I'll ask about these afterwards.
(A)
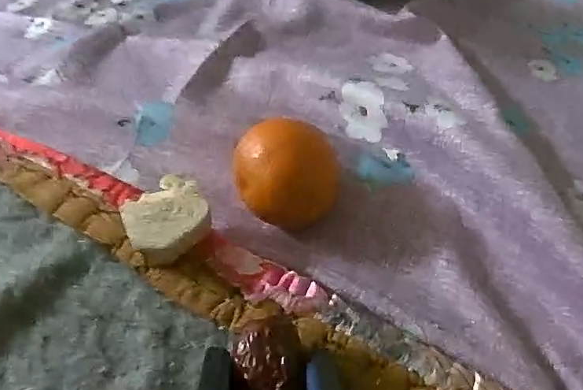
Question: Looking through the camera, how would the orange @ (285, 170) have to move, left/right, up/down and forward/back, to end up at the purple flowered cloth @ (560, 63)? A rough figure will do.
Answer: 16 centimetres to the right; 8 centimetres up; 7 centimetres forward

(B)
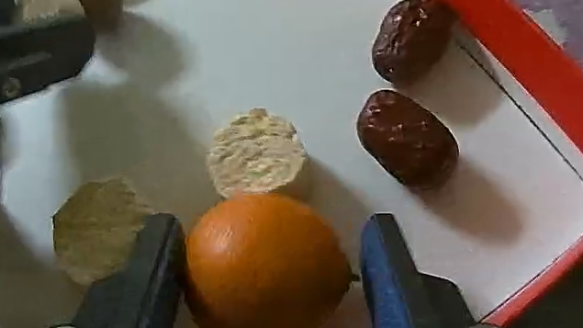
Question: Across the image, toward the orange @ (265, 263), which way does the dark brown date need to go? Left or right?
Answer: left

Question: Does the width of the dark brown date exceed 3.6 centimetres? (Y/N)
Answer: N

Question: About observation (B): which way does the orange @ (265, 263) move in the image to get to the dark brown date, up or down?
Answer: up

